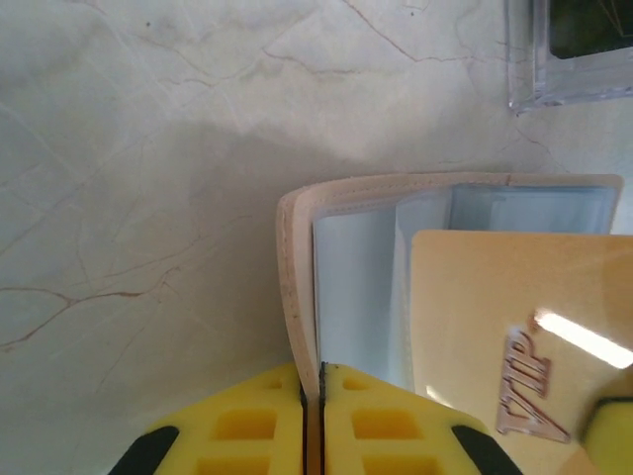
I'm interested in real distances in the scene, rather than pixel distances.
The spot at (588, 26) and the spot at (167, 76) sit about 11.9 cm from each other.
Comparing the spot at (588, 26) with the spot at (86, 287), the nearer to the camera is the spot at (86, 287).
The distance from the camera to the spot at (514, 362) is 9.2 cm.
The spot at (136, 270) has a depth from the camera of 7.5 cm.
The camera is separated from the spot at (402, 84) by 10.1 cm.
